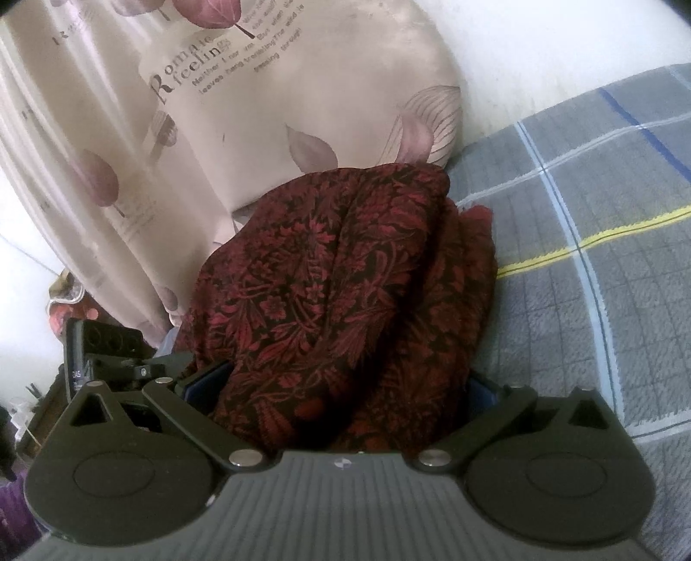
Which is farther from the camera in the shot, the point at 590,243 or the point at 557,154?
the point at 557,154

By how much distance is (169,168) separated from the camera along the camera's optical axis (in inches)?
20.85

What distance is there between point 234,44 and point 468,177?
0.32 m

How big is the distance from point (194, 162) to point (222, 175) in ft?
0.62

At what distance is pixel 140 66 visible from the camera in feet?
0.91

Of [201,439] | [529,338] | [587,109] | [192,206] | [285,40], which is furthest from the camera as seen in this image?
[192,206]

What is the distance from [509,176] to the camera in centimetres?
23.2

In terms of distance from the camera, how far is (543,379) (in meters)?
0.11

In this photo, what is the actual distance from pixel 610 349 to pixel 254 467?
5.14 inches

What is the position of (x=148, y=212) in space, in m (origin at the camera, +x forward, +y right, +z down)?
(0.527, -0.367, -0.146)

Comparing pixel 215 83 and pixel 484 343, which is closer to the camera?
pixel 484 343

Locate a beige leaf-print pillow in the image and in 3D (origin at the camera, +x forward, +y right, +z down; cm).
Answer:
(302,108), at (35.1, -4.6, -22.2)

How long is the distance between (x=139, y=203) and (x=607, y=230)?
66.4 cm

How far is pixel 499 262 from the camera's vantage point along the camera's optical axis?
179 millimetres

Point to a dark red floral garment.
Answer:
(346,281)

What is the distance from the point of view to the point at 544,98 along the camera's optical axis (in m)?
0.24

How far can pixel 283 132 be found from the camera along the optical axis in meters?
0.36

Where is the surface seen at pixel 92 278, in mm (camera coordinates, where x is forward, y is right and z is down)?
(1002, -988, -40)

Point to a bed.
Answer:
(605, 302)

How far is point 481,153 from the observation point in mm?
282
